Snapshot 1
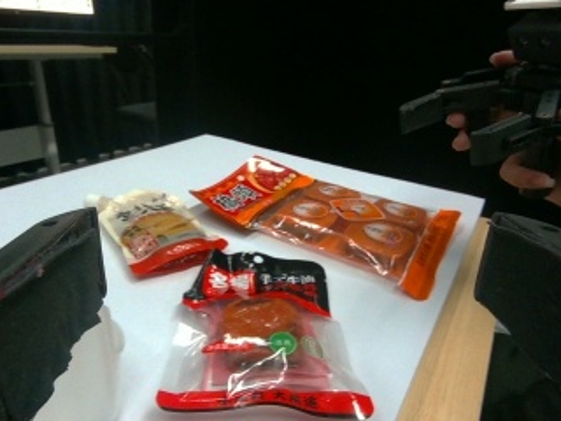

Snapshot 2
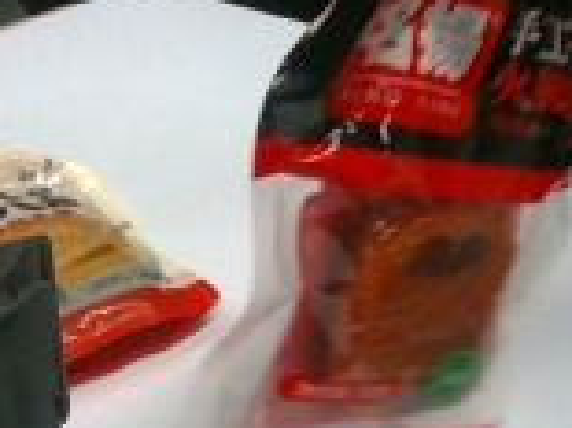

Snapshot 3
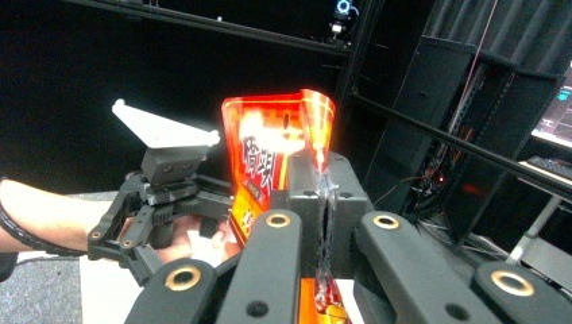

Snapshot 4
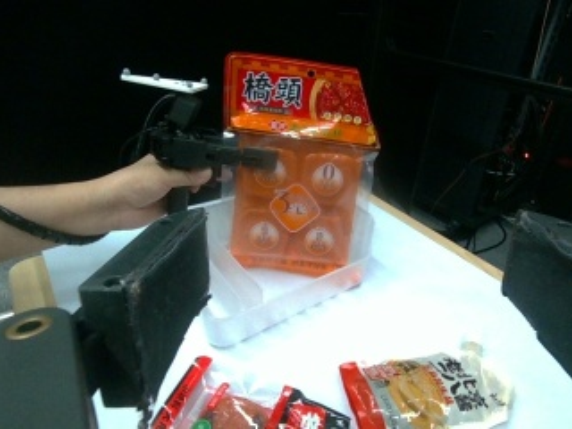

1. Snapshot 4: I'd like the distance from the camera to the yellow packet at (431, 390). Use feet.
1.1
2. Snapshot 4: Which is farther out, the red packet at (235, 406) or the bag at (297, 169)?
bag
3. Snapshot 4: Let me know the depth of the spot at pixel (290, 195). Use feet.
1.5
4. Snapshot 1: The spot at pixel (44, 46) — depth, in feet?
3.6
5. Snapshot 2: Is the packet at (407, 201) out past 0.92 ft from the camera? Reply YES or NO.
NO.
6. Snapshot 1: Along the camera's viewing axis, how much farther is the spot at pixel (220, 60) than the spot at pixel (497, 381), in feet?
3.9
